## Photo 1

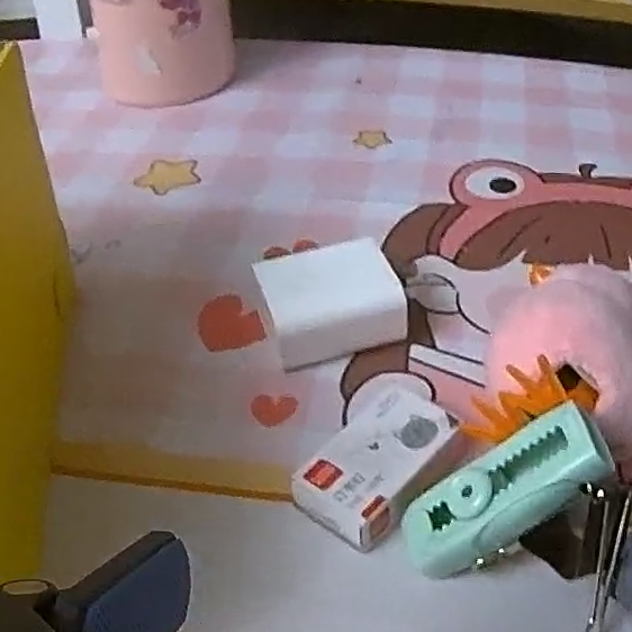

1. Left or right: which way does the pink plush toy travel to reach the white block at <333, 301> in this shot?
Left
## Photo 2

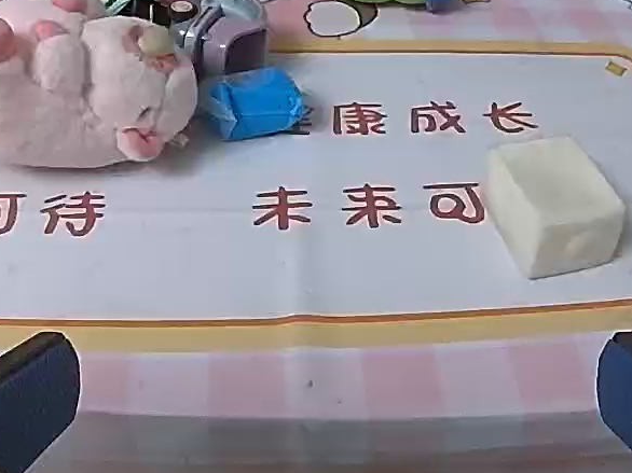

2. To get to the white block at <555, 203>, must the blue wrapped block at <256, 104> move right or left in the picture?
Right
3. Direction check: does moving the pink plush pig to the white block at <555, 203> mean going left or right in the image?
Right
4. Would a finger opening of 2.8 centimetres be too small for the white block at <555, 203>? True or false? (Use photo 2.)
True
